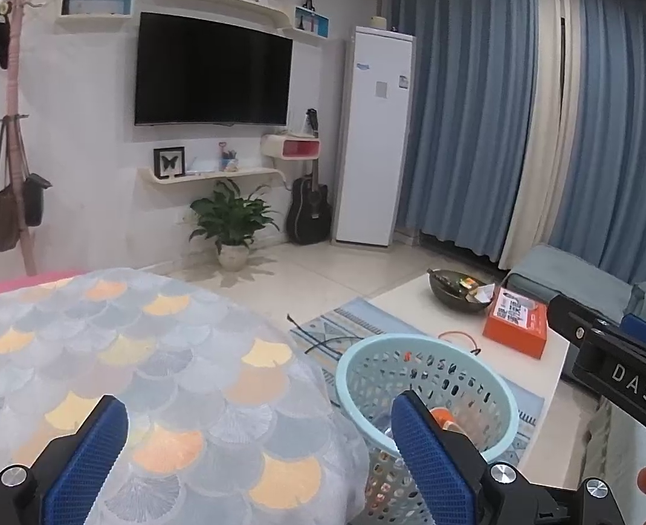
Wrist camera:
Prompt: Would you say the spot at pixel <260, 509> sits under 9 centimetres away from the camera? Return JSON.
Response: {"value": false}

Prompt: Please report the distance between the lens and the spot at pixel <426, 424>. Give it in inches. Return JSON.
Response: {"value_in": 3.6}

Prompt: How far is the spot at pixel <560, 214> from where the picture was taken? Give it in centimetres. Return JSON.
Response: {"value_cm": 229.6}

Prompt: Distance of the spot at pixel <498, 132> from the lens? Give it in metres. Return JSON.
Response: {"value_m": 2.445}

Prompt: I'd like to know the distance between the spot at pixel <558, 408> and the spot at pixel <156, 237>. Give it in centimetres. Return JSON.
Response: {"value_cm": 227.0}

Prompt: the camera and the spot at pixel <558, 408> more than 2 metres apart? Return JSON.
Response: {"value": false}

